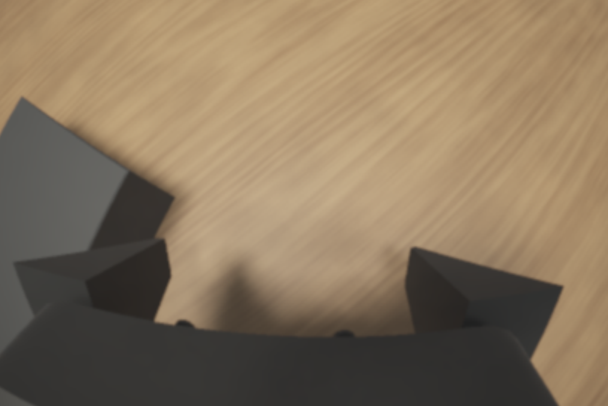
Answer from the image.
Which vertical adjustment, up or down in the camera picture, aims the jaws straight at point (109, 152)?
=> Up
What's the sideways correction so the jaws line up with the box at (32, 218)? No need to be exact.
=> Left by 0.13 m
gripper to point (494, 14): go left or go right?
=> Right
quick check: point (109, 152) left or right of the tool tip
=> Left
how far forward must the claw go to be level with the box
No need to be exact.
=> 0.01 m
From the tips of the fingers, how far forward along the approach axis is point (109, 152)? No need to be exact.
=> 0.08 m
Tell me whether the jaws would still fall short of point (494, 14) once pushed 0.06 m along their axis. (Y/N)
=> Y
